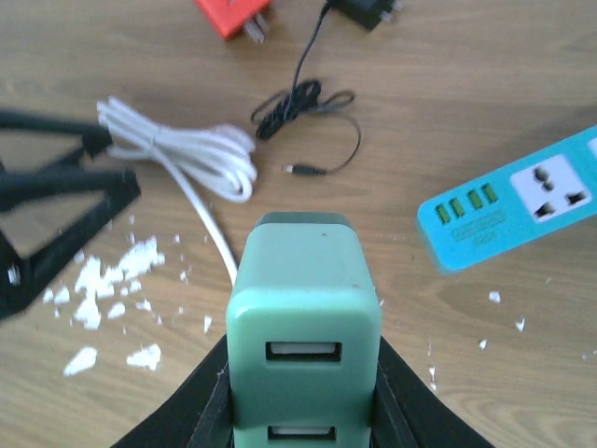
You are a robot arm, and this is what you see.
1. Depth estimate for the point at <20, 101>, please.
0.407 m
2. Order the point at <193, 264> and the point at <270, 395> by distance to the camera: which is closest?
the point at <270, 395>
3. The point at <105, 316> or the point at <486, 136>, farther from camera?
the point at <105, 316>
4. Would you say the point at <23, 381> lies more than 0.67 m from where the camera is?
no
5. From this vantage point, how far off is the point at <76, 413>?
0.303 m
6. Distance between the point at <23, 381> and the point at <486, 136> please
0.439 m
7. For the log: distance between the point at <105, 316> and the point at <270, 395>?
0.303 m
